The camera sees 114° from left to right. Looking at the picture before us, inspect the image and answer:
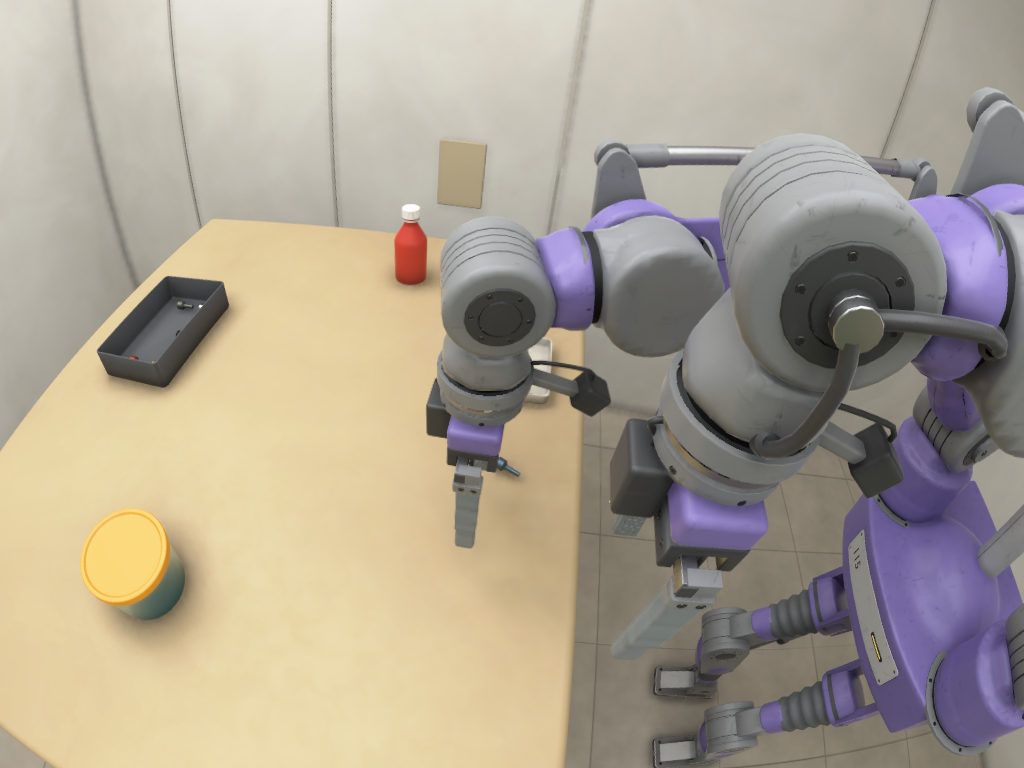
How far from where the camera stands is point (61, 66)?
3.208ft

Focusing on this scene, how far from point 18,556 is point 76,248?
1.520 meters

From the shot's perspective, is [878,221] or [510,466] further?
[510,466]

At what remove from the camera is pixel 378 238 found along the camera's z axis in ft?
3.071

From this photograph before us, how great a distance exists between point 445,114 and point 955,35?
1466mm

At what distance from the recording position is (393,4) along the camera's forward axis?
101.5 centimetres

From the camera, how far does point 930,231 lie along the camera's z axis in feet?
0.328

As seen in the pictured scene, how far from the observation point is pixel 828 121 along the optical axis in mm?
1068

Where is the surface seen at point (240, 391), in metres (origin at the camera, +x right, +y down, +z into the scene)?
(-0.363, 0.010, 0.621)

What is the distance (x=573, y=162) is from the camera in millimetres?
1279

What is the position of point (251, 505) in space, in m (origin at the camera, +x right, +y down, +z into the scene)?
(-0.287, 0.134, 0.505)

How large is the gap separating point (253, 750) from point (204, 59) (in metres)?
1.637

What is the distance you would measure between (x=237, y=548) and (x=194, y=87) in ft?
4.743

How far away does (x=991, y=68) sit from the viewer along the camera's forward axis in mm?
798

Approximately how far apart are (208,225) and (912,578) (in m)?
1.420

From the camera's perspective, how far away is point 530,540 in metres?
0.522

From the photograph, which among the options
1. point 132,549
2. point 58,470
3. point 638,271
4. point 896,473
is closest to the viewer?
point 896,473

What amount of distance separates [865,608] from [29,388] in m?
2.255

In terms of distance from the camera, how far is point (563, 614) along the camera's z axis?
465mm

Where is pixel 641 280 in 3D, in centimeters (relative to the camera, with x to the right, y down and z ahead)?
(7.3, -5.9, 28.1)

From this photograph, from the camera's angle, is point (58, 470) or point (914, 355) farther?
point (58, 470)

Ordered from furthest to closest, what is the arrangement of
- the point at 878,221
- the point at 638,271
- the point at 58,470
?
the point at 58,470
the point at 638,271
the point at 878,221

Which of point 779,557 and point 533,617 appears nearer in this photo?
point 533,617
